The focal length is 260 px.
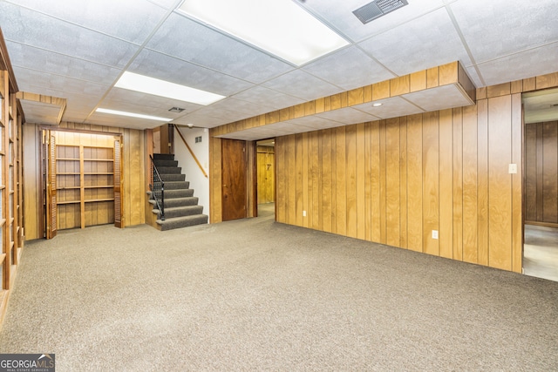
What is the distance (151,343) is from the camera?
6.21 ft

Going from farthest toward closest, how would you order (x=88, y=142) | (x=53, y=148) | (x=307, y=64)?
(x=88, y=142)
(x=53, y=148)
(x=307, y=64)

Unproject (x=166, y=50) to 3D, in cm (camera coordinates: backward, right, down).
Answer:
(-220, -93, -112)

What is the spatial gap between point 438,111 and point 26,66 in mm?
4738

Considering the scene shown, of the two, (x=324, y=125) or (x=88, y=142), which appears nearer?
(x=324, y=125)

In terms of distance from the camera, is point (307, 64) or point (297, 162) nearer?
point (307, 64)

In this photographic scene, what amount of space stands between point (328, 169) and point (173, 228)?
3.44m

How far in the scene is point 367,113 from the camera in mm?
3816

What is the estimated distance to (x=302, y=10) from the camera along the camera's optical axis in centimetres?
178

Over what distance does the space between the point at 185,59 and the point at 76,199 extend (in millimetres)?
5185

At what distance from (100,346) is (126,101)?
3031 millimetres

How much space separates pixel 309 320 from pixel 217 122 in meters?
4.17

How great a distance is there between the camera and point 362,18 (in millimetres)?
1801

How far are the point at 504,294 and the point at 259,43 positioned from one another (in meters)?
3.32

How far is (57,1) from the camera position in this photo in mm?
1578

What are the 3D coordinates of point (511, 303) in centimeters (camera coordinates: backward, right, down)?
(-244, 214, 108)

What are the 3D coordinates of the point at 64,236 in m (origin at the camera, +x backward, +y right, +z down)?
(-4.96, -4.01, 0.95)

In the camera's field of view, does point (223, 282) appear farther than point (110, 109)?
No

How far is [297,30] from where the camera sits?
207 centimetres

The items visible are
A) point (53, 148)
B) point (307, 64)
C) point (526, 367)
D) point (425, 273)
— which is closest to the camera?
point (526, 367)

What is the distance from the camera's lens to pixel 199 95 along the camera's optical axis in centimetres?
368

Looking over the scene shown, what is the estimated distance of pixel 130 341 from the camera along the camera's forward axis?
1921 mm

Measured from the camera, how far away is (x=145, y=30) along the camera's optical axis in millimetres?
1893
